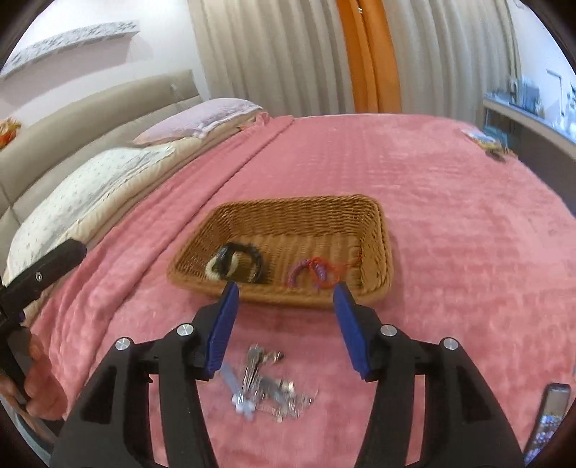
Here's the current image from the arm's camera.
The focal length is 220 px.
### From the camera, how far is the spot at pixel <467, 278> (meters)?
About 0.228 m.

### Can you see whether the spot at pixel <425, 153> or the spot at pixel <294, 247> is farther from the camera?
The spot at pixel <425, 153>.

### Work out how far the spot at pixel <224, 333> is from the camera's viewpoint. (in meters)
About 0.088 m.

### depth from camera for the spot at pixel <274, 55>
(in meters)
About 1.481 m.

